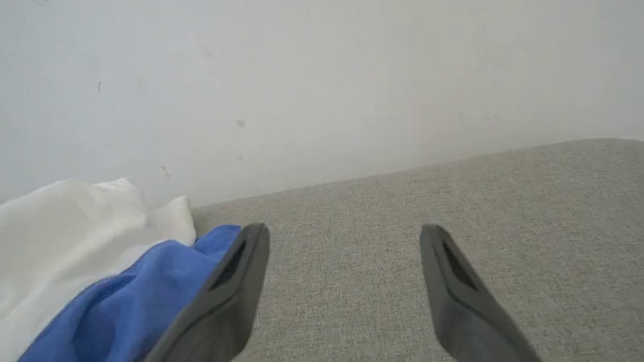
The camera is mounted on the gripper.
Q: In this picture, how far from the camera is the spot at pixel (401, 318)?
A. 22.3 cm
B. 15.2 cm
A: A
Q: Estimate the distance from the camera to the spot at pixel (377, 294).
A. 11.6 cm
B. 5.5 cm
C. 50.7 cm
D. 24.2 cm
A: D
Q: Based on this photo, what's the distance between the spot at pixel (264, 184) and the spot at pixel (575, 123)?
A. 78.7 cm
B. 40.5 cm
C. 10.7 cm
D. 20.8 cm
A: B
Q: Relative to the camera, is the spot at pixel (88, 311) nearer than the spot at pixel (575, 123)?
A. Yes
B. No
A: A
